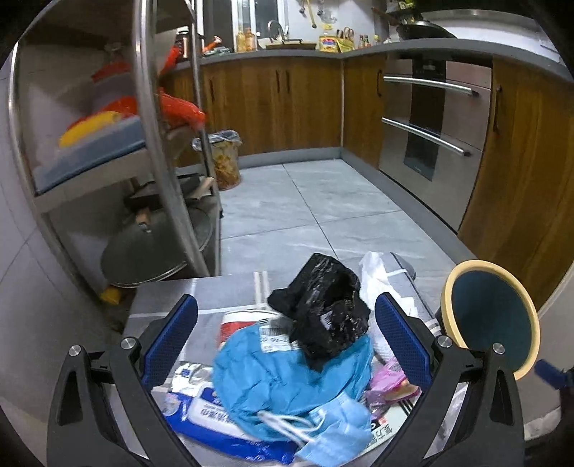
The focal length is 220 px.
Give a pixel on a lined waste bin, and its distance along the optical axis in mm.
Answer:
(224,162), 1096 mm

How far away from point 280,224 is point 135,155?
68.2 cm

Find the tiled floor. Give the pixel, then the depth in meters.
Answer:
(305, 212), 0.965 meters

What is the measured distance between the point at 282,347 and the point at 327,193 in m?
0.976

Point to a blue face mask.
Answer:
(337, 428)

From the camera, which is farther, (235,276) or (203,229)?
(203,229)

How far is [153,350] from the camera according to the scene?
0.061 m

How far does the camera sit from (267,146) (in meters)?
1.363

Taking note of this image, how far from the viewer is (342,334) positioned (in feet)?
0.674

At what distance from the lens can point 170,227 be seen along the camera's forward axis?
0.511 meters

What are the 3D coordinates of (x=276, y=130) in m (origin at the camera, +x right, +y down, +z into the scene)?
(-0.050, -0.675, 1.313)

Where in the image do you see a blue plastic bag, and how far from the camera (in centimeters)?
(287, 381), 19.8 centimeters

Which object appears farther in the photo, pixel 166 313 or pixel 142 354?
pixel 166 313

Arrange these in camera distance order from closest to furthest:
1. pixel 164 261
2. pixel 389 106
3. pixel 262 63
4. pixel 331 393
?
pixel 331 393 → pixel 164 261 → pixel 389 106 → pixel 262 63

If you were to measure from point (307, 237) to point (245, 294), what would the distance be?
0.508 meters

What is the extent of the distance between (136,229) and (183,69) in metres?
1.075

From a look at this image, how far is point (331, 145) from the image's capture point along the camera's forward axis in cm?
144.7

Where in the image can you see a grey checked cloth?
(215,291)

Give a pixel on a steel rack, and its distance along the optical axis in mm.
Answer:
(158, 151), 265 mm

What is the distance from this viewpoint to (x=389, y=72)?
72.6cm

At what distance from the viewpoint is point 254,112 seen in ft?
3.973

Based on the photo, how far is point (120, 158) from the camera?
9.74 inches

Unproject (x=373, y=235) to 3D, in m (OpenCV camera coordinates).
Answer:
(0.347, -0.001, 0.816)
